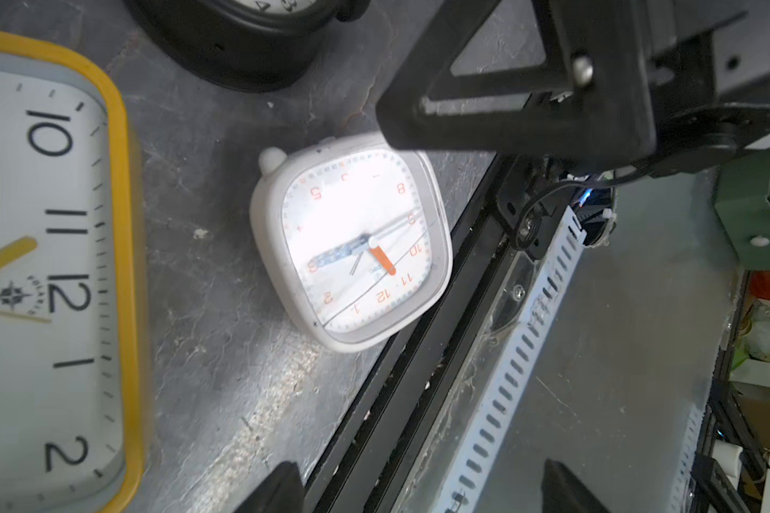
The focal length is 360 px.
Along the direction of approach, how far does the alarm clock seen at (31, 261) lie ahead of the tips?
4.2 centimetres.
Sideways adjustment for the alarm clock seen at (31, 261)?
Estimate: 12.7 centimetres to the left.
